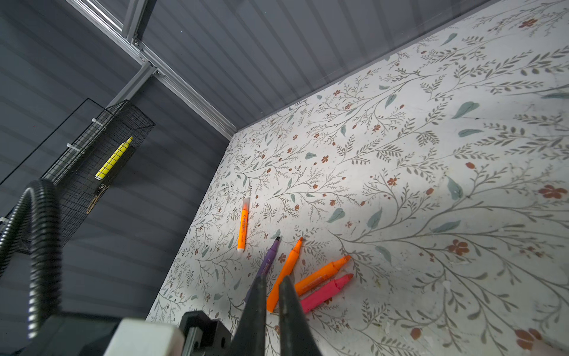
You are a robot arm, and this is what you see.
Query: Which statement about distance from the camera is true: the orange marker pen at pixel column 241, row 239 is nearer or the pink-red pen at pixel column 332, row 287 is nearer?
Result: The pink-red pen is nearer
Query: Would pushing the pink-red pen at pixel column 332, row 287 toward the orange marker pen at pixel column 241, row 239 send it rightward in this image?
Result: No
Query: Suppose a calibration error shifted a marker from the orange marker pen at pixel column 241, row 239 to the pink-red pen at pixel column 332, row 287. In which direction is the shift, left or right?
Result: Right
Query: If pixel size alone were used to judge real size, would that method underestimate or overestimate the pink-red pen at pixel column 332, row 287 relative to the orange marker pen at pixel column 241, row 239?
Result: Overestimate
